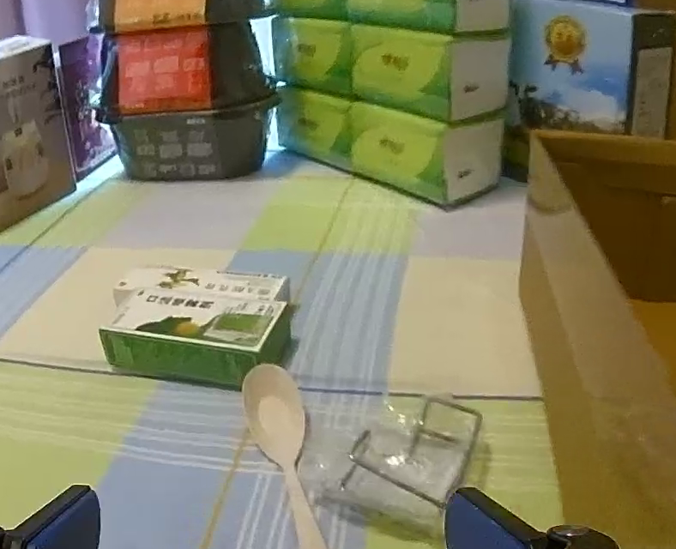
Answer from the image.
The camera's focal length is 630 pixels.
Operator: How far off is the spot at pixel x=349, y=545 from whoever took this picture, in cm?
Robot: 28.5 cm.
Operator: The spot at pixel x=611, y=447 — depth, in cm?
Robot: I'd estimate 22.5 cm.
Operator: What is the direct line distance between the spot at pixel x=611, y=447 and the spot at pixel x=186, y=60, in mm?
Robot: Just about 559 mm.
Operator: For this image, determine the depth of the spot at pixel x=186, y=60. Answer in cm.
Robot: Approximately 62.9 cm.
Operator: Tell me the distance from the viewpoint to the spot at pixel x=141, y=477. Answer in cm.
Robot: The spot at pixel x=141, y=477 sits about 32.6 cm away.
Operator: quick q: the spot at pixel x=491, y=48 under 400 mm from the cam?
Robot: no
